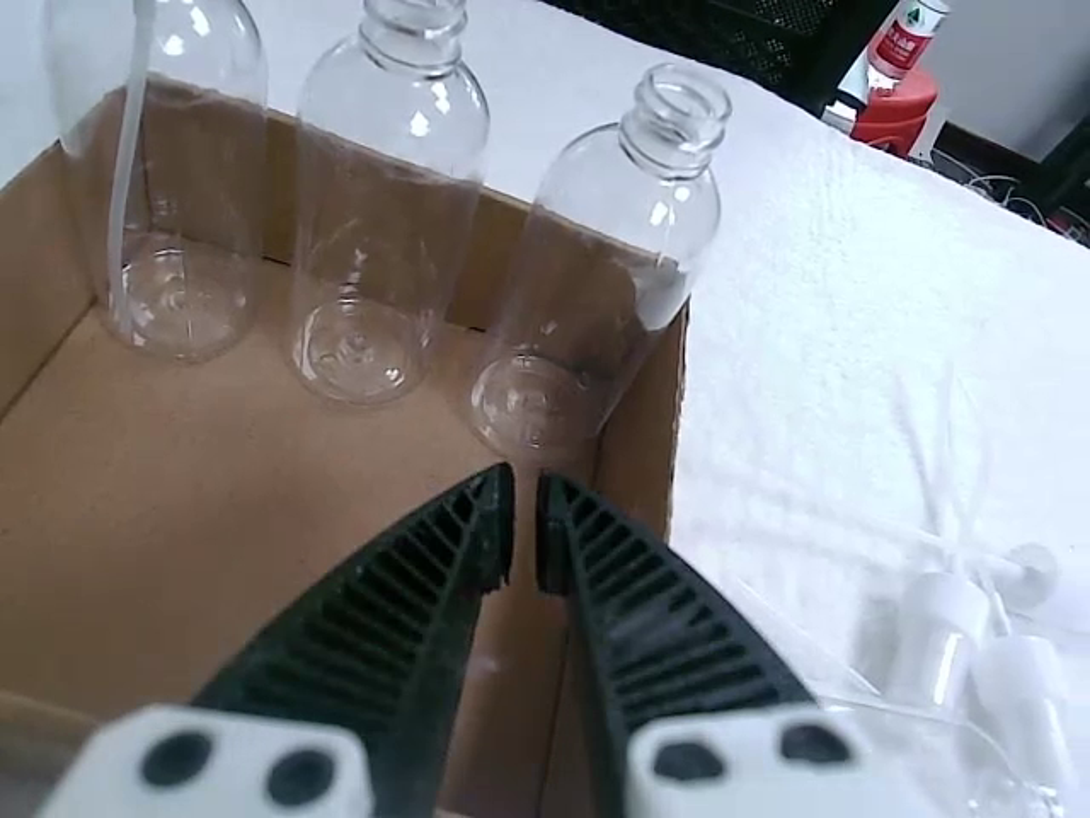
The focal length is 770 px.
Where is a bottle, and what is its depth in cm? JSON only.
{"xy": [392, 106], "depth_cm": 16.1}
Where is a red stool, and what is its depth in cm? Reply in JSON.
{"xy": [891, 123], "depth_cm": 151.2}
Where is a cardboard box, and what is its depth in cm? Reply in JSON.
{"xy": [176, 498], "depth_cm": 19.7}
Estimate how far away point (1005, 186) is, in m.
1.80
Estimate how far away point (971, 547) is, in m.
0.28
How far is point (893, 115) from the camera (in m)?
1.49
